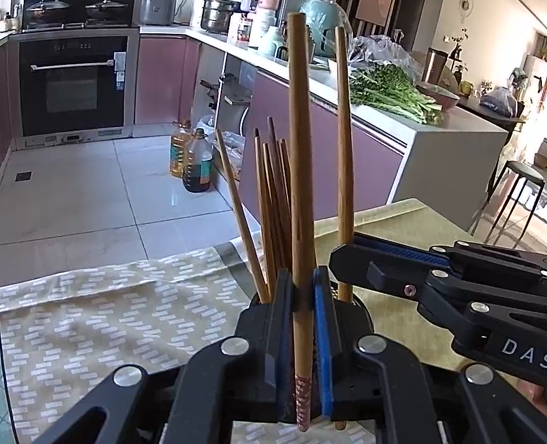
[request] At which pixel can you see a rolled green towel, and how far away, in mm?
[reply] I don't see a rolled green towel.
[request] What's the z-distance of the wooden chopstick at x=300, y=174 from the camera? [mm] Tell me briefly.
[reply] Estimated at 110 mm.
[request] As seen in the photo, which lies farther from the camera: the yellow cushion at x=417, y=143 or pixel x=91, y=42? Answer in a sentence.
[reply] The camera can't see the yellow cushion from here.
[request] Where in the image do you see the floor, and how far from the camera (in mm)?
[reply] x=158, y=186, 1856 mm
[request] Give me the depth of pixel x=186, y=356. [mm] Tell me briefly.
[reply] Around 290 mm.
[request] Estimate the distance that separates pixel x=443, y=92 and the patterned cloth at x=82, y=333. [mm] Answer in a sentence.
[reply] It comes to 1184 mm.
